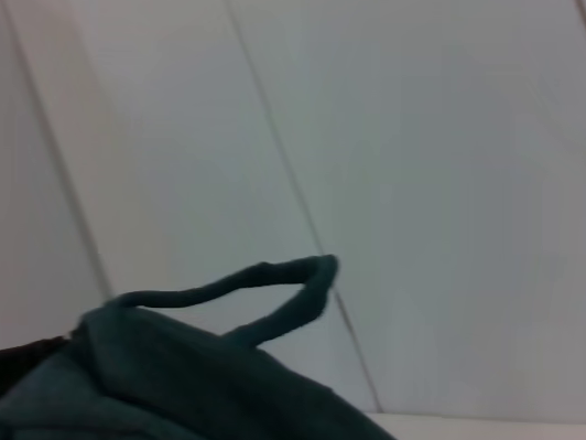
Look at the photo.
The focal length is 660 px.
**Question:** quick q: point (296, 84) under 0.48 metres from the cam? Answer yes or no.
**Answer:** no

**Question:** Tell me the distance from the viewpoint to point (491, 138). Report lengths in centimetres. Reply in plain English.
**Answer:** Looking through the camera, point (491, 138) is about 51.9 centimetres away.

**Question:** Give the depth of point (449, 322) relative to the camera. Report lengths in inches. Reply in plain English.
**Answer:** From where the picture was taken, point (449, 322) is about 23.7 inches away.

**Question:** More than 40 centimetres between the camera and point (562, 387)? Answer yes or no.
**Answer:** yes

